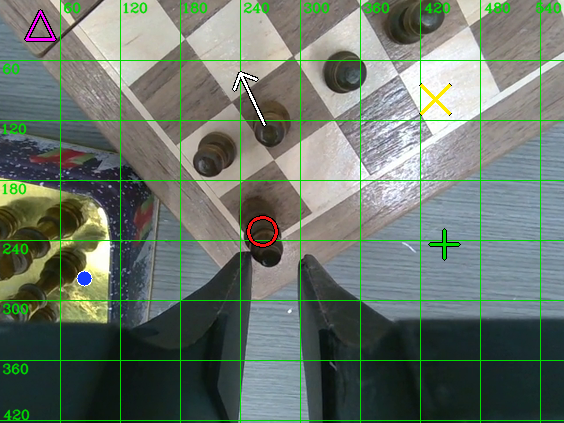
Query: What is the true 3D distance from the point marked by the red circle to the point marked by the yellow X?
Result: ~8.8cm
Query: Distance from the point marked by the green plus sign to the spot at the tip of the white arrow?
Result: ~13.8cm
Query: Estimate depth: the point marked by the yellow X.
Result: ~15.6cm
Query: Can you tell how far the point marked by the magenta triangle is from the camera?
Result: ~14.7cm
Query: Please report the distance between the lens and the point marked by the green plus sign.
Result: ~20.6cm
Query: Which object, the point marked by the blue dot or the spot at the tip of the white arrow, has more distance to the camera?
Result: The point marked by the blue dot
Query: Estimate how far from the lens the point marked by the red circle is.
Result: ~15.4cm
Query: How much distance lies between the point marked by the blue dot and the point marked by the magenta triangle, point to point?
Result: ~12.7cm
